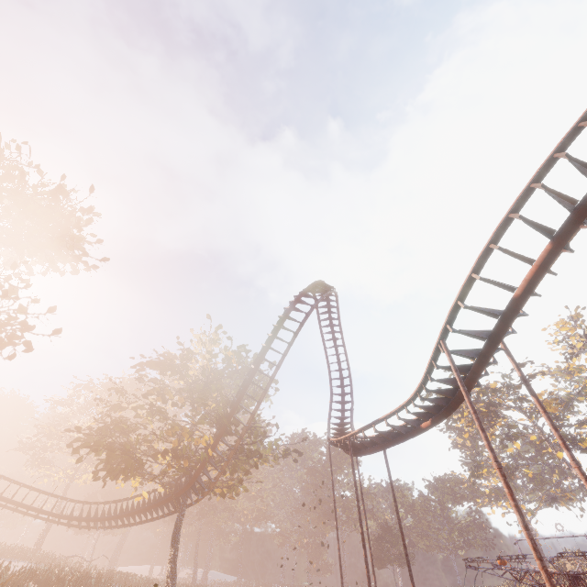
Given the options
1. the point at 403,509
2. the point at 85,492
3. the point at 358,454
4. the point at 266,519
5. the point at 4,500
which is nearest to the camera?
the point at 358,454

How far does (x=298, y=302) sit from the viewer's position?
76.3 feet

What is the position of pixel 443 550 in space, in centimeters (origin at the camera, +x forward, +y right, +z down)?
(6012, 3072, 5270)

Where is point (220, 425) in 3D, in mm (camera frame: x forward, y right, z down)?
(21781, -5411, 9768)

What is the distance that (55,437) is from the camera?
42.2 metres

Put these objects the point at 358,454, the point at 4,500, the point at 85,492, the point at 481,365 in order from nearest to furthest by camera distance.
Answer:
the point at 481,365 → the point at 358,454 → the point at 4,500 → the point at 85,492

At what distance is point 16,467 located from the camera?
2421 inches

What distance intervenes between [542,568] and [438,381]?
5673 millimetres

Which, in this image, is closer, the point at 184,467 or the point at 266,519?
the point at 184,467

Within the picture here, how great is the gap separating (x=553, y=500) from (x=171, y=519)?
2392 inches

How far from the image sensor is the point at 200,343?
101 feet

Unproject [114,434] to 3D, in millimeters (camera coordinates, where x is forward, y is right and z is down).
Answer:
(21094, -12887, 10118)

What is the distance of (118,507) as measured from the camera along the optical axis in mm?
53094

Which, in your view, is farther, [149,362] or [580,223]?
[149,362]

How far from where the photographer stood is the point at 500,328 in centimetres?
895

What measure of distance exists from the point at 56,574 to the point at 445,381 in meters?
33.9

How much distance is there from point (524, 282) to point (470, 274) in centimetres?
133

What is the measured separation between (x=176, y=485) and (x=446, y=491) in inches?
2524

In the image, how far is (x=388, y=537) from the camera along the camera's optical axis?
48.9 metres

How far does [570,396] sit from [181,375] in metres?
51.1

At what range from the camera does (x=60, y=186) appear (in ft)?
44.6

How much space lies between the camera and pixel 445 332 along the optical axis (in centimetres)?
1016

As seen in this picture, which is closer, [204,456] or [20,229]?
[20,229]
